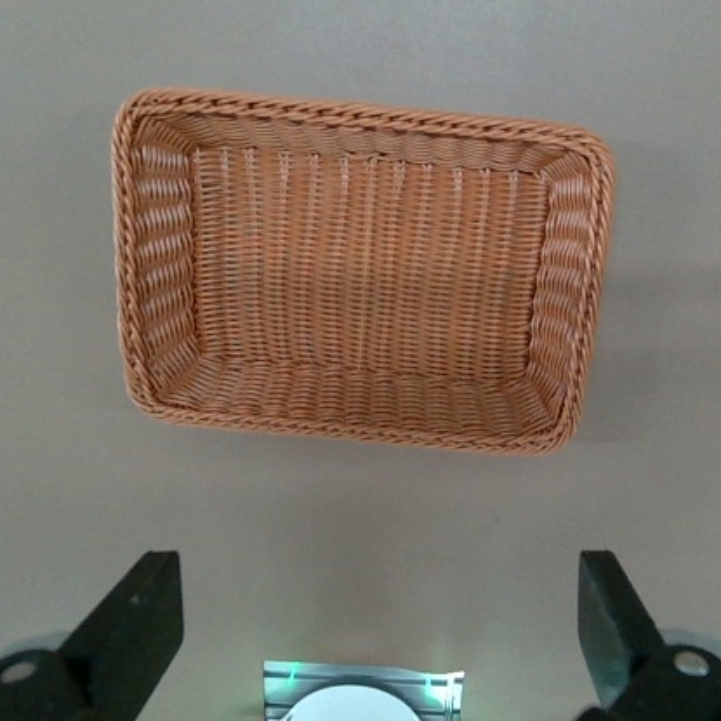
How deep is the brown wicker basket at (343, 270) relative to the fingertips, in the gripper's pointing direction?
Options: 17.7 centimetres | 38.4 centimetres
38.4 centimetres
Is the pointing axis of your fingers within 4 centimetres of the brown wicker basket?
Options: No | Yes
No
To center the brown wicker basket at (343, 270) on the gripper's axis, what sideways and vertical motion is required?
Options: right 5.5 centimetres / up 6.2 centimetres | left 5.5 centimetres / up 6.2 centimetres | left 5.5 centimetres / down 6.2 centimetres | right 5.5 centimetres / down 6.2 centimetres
left 5.5 centimetres / up 6.2 centimetres
